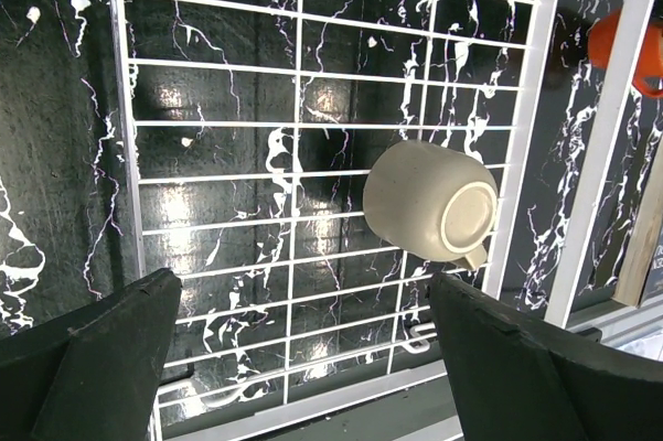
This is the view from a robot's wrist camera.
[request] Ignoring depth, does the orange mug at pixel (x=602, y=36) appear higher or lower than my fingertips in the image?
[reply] Higher.
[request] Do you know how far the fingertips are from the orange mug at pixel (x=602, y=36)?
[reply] 354 millimeters.
